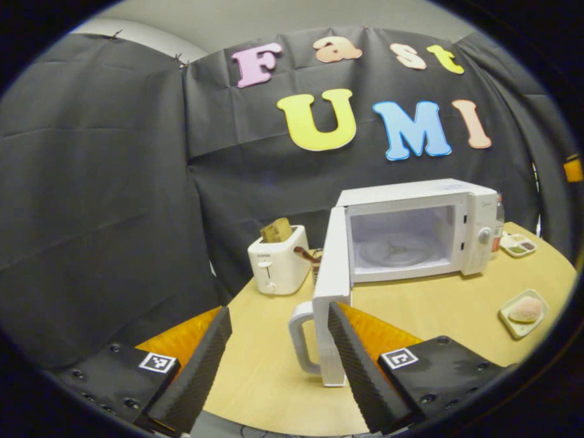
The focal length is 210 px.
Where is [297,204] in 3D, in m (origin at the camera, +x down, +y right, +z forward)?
(-0.067, 0.025, 0.880)

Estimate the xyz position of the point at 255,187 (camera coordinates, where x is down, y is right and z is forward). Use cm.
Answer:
(-15.5, -16.0, 89.9)

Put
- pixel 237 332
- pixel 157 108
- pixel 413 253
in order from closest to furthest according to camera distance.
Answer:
pixel 237 332 → pixel 413 253 → pixel 157 108

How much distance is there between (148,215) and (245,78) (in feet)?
2.941

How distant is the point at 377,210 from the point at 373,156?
0.480m

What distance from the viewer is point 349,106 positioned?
791 millimetres

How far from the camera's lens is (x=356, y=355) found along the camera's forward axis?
0.078m

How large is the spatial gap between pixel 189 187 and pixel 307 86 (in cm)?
77.9

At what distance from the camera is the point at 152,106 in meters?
0.644

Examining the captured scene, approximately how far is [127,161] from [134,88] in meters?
0.413

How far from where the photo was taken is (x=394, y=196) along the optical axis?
1.568ft

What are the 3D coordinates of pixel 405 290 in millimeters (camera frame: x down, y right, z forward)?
(214, 304, 468)

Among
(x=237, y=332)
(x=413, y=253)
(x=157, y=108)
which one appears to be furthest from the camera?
(x=157, y=108)

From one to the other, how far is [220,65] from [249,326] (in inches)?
53.79

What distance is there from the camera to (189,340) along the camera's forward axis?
8.7 centimetres

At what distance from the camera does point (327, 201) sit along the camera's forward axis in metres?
0.864

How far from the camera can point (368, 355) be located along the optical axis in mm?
75

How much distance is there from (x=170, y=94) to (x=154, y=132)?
0.975 feet

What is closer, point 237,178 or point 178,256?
point 178,256

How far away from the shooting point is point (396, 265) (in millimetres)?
541

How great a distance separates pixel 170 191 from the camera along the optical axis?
0.750m

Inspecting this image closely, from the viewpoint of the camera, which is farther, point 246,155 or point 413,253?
point 246,155

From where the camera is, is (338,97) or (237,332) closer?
(237,332)
